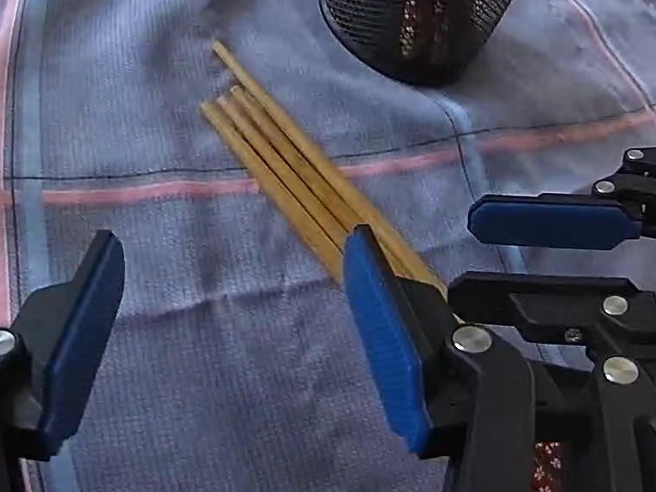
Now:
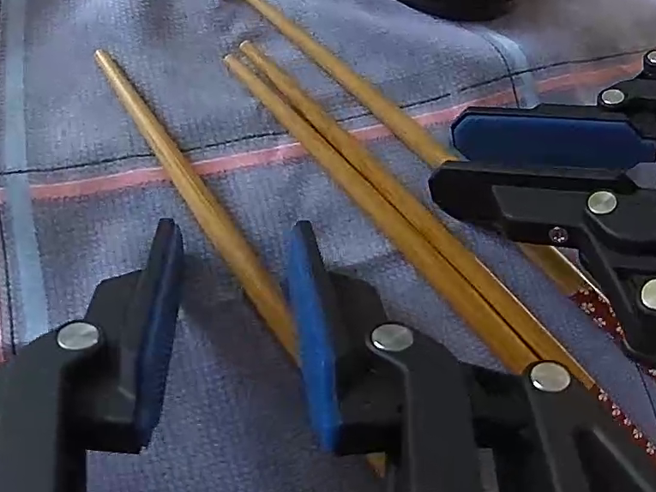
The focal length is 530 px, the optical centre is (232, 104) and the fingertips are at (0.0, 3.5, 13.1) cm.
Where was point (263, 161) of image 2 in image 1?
[243, 190]
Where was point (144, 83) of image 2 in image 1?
[146, 113]
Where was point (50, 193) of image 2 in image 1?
[59, 199]
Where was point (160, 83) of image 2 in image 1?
[160, 114]
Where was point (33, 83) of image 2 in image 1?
[48, 102]
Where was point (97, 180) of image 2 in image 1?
[102, 192]
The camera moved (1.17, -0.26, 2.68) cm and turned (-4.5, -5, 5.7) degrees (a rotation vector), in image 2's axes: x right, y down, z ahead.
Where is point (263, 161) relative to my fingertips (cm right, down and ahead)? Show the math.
Same point in image 1: (243, 190)
Lens distortion: small
With the camera's turn undone = (243, 190) rotated by (4.5, 5, -5.7) degrees = (296, 144)
Disparity in x = 296 - 263 = 33 px
Pixels from centre = 296 - 232 = 64 px
Depth = (focal length * move right - pixels from centre * move ahead) / disparity = (530 * 1.17 - 64 * 2.68) / 33 = (620.1 - 171.52) / 33 = 448.58 / 33 = 13.6 cm
Right of the camera = (x - centre x) * depth / focal length = (263 - 232) * 13.6 / 530 = 0.8 cm
Down from the camera = (y - centre y) * depth / focal length = (161 - 104) * 13.6 / 530 = 1.5 cm
Offset = (right, down, depth) - fingertips = (0.8, 1.5, 13.6) - (0.0, 3.5, 13.1) = (0.8, -2.0, 0.5) cm
If I closed now, would that point be between the fingertips? maybe
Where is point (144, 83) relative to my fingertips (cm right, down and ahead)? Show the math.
Same point in image 1: (146, 113)
Lens distortion: small
With the camera's turn undone = (146, 113) rotated by (4.5, 5, -5.7) degrees = (192, 78)
Disparity in x = 192 - 144 = 48 px
Pixels from centre = 192 - 232 = -40 px
Depth = (focal length * move right - pixels from centre * move ahead) / disparity = (530 * 1.17 - (-40) * 2.68) / 48 = (620.1 - (-107.2)) / 48 = 727.3 / 48 = 15.2 cm
Right of the camera = (x - centre x) * depth / focal length = (144 - 232) * 15.2 / 530 = -2.5 cm
Down from the camera = (y - centre y) * depth / focal length = (83 - 104) * 15.2 / 530 = -0.6 cm
Offset = (right, down, depth) - fingertips = (-2.5, -0.6, 15.2) - (0.0, 3.5, 13.1) = (-2.5, -4.1, 2.1) cm
If I closed now, would that point be between the fingertips? no
